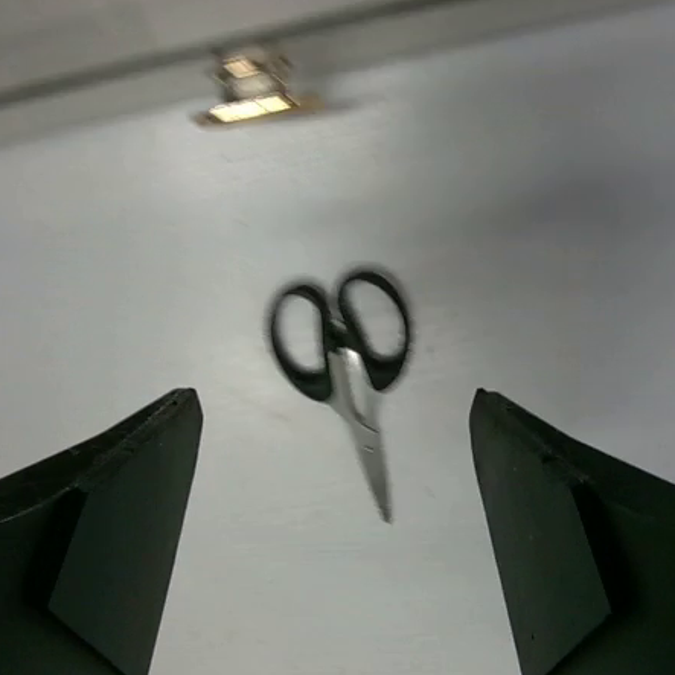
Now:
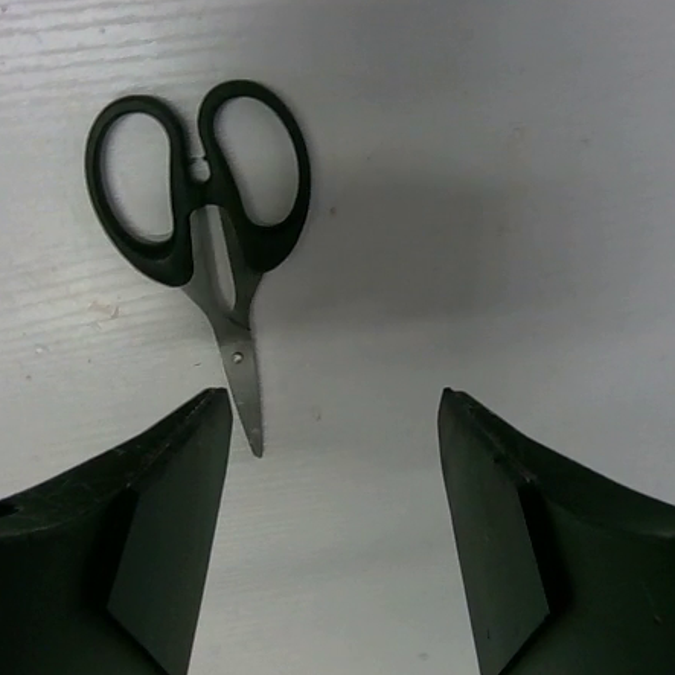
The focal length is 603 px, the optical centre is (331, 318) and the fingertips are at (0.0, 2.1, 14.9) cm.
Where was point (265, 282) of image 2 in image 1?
[389, 401]
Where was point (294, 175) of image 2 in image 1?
[400, 328]
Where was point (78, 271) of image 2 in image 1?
[262, 392]
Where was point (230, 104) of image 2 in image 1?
[352, 284]
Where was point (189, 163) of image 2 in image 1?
[331, 323]
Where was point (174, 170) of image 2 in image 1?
[321, 329]
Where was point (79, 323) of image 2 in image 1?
[263, 425]
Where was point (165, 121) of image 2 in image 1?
[314, 299]
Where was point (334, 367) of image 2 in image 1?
[441, 460]
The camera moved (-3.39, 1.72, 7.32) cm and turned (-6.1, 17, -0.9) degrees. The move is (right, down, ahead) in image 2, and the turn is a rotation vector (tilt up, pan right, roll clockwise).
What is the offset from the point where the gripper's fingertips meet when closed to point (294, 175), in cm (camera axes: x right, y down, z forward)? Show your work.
Same point in image 1: (400, 328)
Lens distortion: small
With the camera's turn undone = (400, 328) rotated by (6.1, -17, 0.9) degrees = (220, 263)
Parallax in y = 263 − 175 = 88 px
Pixels from centre = 263 − 318 = -55 px
Depth = (focal length × move down − pixels from centre × move ahead) / parallax = (603 × 1.72 − (-55) × 7.32) / 88 = (1037.16 − (-402.6)) / 88 = 1439.76 / 88 = 16.4 cm
Right of the camera = (x − centre x) × depth / focal length = (294 − 331) × 16.4 / 603 = -1.0 cm
Down from the camera = (y − centre y) × depth / focal length = (175 − 318) × 16.4 / 603 = -3.9 cm
Offset = (right, down, depth) − fingertips = (-1.0, -3.9, 16.4) − (0.0, 2.1, 14.9) = (-1.0, -6.0, 1.5) cm
Would the fingertips close on that exact spot? no
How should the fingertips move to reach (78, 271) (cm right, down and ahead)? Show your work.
Same point in image 1: (262, 392)
Lens distortion: small
With the camera's turn undone = (262, 392) rotated by (6.1, -17, 0.9) degrees = (69, 328)
Parallax in y = 328 − 271 = 57 px
Pixels from centre = 328 − 318 = 10 px
Depth = (focal length × move down − pixels from centre × move ahead) / parallax = (603 × 1.72 − 10 × 7.32) / 57 = (1037.16 − 73.2) / 57 = 963.96 / 57 = 16.9 cm
Right of the camera = (x − centre x) × depth / focal length = (78 − 331) × 16.9 / 603 = -7.1 cm
Down from the camera = (y − centre y) × depth / focal length = (271 − 318) × 16.9 / 603 = -1.3 cm
Offset = (right, down, depth) − fingertips = (-7.1, -1.3, 16.9) − (0.0, 2.1, 14.9) = (-7.1, -3.4, 2.0) cm
Would the fingertips close on that exact spot? no
